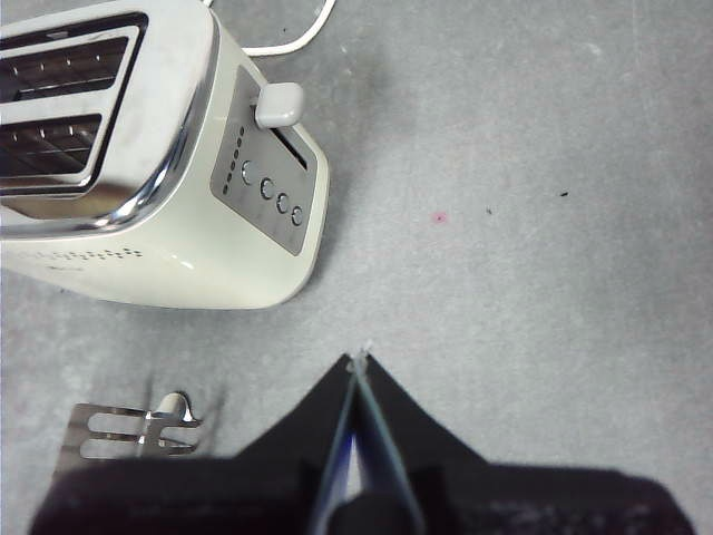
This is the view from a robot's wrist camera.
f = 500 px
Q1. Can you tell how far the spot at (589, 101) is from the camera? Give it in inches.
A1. 15

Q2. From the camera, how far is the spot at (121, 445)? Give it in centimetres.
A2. 41

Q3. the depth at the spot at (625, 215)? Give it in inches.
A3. 13

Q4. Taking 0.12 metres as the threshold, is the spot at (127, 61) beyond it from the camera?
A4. Yes.

